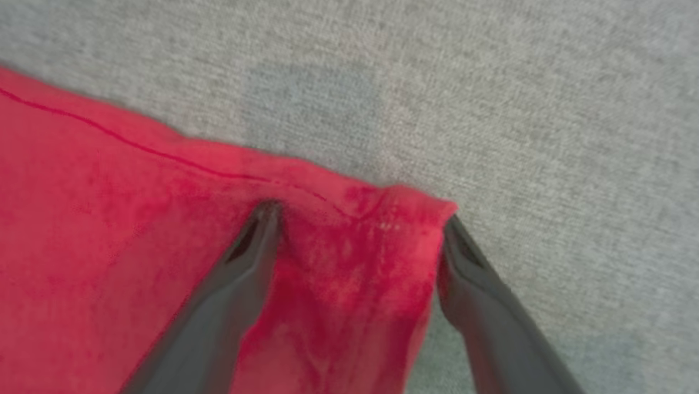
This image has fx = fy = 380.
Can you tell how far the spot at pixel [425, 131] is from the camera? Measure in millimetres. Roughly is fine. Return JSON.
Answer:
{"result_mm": 92}
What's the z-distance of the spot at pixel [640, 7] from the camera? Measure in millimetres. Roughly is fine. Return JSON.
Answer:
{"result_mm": 85}
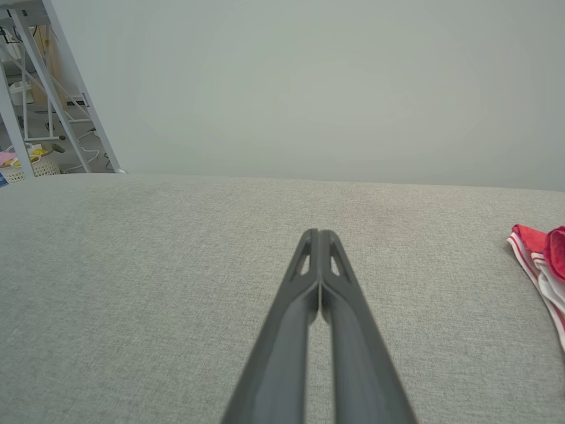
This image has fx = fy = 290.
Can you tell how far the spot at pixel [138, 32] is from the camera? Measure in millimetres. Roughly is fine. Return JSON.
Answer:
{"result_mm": 633}
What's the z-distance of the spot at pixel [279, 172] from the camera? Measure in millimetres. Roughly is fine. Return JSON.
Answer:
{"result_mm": 712}
